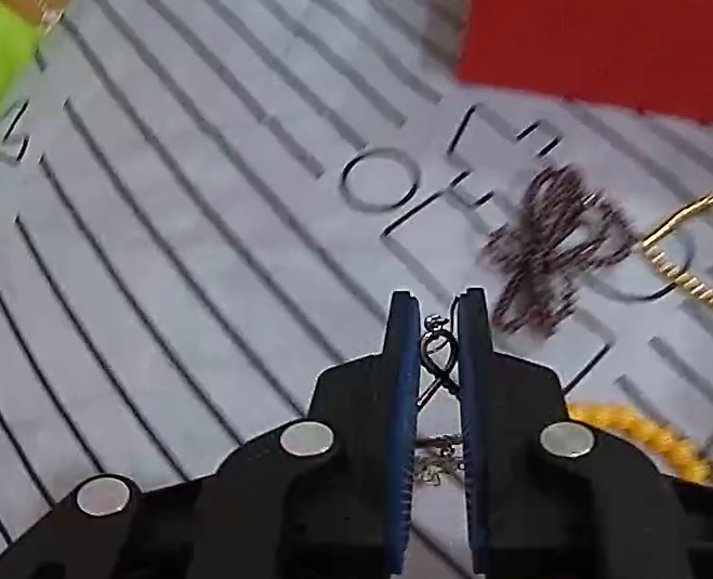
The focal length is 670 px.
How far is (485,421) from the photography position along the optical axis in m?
0.084

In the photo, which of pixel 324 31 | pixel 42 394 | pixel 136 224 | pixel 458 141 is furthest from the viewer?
pixel 324 31

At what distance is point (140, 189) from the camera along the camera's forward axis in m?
0.218

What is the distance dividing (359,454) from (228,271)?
0.133 metres

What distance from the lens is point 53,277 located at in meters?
0.202

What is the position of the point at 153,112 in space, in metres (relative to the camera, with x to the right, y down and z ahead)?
(-0.076, -0.062, 0.232)

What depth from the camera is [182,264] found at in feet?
0.677

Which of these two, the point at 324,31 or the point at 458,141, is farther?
the point at 324,31

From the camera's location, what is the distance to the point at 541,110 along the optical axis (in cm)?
23.9

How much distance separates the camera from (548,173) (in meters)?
0.223

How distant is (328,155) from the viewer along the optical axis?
0.226 metres

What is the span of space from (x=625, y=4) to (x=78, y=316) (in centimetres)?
20.5

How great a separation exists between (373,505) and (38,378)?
150 millimetres

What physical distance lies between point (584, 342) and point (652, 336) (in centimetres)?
2.4

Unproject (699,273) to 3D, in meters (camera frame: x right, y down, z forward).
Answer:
(0.116, -0.001, 0.207)

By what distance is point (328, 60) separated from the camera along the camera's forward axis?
247 millimetres

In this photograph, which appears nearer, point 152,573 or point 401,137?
point 152,573

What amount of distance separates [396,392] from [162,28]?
0.720 feet

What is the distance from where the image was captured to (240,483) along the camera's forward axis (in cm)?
7.4

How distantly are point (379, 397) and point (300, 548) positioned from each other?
0.083 ft

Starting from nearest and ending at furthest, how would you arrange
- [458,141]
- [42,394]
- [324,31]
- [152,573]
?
[152,573] < [42,394] < [458,141] < [324,31]

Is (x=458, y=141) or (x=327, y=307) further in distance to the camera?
(x=458, y=141)

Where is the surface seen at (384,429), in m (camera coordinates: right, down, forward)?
(0.003, 0.018, 0.084)
